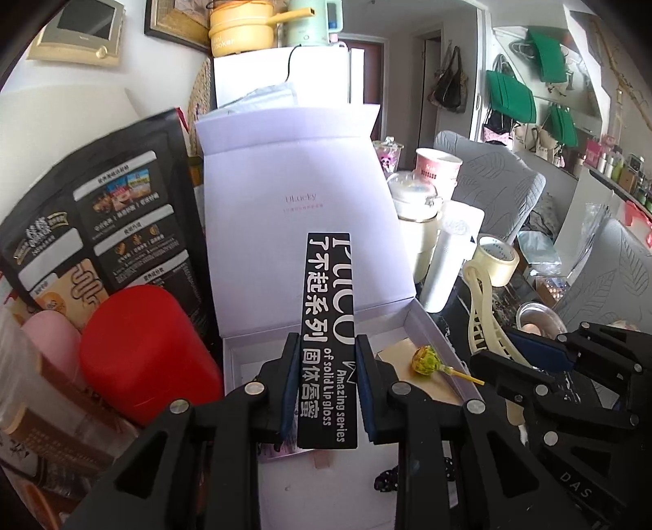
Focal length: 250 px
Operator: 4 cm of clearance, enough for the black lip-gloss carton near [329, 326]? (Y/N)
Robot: Y
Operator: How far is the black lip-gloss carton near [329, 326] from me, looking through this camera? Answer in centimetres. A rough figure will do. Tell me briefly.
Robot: Roughly 12 cm.
